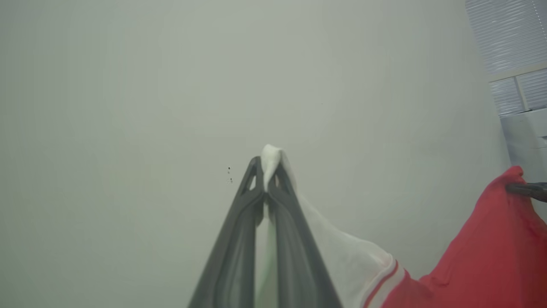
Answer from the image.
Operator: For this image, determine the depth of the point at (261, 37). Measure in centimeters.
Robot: About 50.0 cm.
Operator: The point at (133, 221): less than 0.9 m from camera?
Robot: Yes.
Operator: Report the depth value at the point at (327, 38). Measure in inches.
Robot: About 20.8 in.
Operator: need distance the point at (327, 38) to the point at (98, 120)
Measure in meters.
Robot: About 0.561 m.
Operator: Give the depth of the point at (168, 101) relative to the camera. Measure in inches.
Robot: About 18.0 in.
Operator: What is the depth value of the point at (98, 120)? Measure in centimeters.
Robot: About 43.1 cm.
